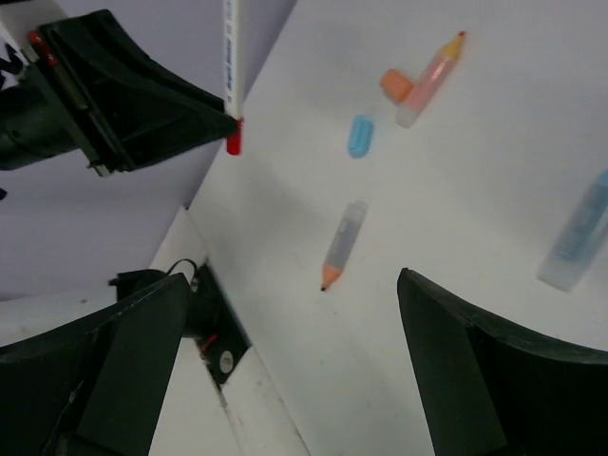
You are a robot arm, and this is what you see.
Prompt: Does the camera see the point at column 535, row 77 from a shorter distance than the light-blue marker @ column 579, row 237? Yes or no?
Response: no

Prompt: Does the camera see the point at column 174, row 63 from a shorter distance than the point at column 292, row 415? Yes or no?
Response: no

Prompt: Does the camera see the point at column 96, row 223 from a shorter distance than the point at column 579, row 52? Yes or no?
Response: no

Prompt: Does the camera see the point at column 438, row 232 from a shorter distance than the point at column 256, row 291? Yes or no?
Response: yes

